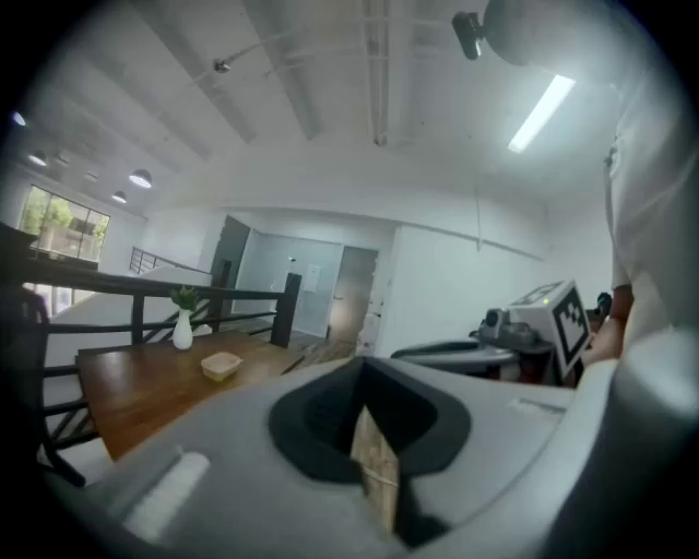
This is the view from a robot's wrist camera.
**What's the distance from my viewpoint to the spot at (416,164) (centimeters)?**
about 207.2 cm

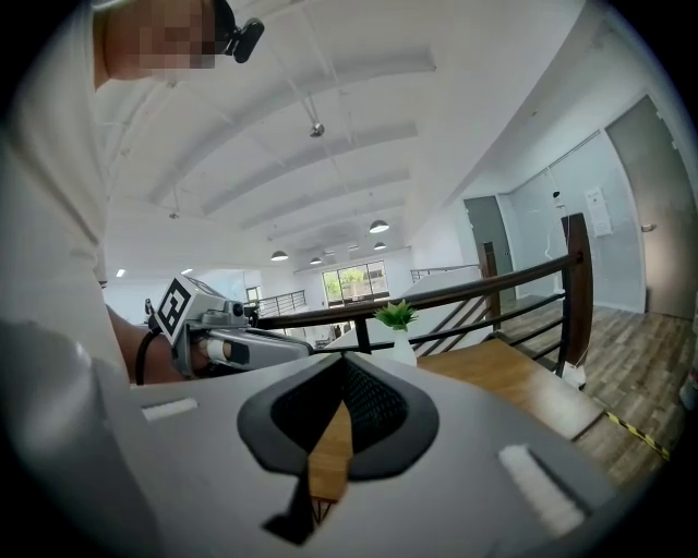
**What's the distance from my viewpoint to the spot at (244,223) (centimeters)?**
about 480.1 cm

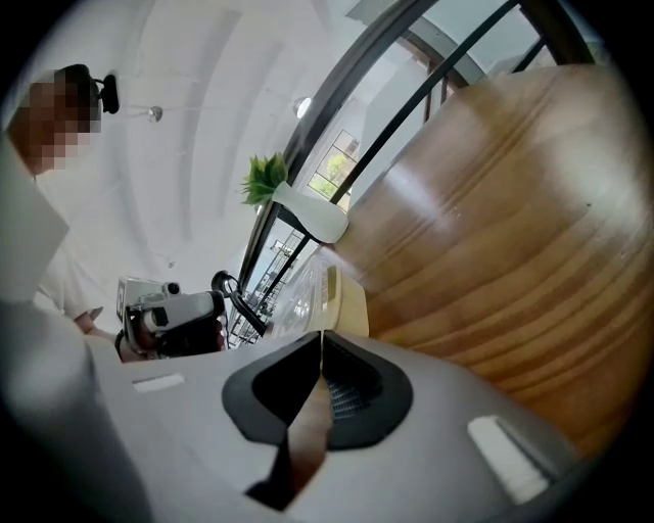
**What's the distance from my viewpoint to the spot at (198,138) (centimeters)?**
about 223.8 cm

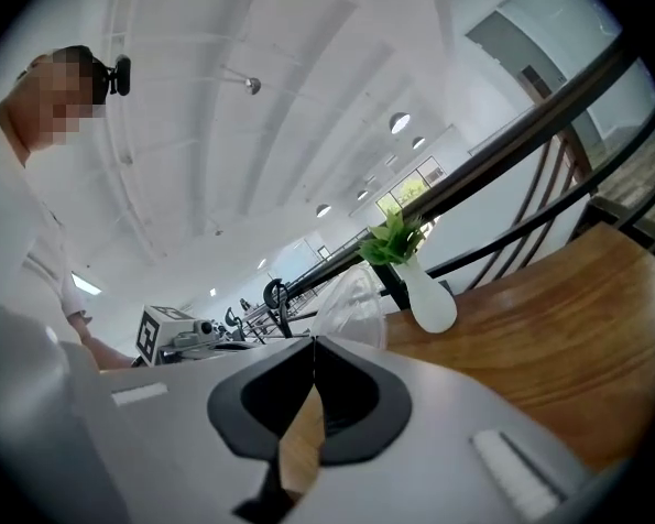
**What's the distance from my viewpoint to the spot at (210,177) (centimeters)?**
about 283.9 cm

